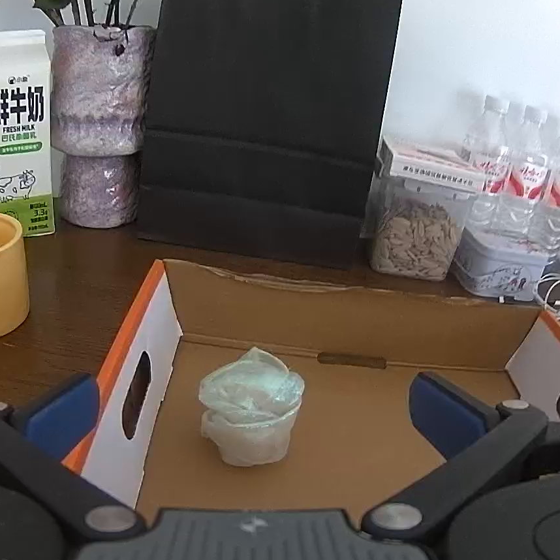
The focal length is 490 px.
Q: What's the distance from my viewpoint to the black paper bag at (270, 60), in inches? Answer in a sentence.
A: The distance from the camera to the black paper bag at (270, 60) is 18.9 inches.
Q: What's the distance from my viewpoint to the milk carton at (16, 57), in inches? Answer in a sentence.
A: The distance from the camera to the milk carton at (16, 57) is 17.4 inches.
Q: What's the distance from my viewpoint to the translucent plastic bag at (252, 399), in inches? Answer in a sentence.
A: The distance from the camera to the translucent plastic bag at (252, 399) is 10.5 inches.
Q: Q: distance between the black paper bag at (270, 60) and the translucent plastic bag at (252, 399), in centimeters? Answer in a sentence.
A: The direct distance between the black paper bag at (270, 60) and the translucent plastic bag at (252, 399) works out to 35.6 centimeters.
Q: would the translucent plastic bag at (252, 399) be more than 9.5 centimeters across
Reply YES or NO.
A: NO
